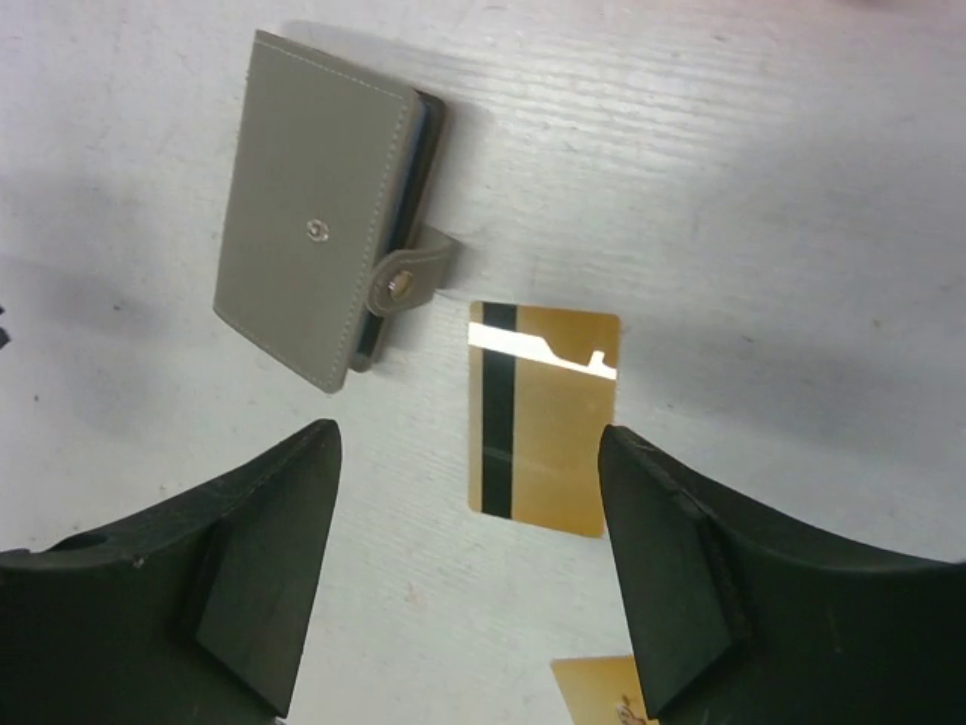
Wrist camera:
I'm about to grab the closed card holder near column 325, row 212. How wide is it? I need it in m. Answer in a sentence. From the image, the width of the closed card holder near column 325, row 212 is estimated at 0.08 metres.
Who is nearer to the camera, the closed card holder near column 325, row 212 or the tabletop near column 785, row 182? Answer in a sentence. Depth-wise, of the closed card holder near column 325, row 212 and the tabletop near column 785, row 182, the nearer is the tabletop.
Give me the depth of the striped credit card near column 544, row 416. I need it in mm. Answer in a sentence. The striped credit card near column 544, row 416 has a depth from the camera of 214 millimetres.
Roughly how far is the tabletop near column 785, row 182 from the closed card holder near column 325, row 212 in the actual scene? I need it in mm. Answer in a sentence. The actual distance between the tabletop near column 785, row 182 and the closed card holder near column 325, row 212 is close to 141 millimetres.
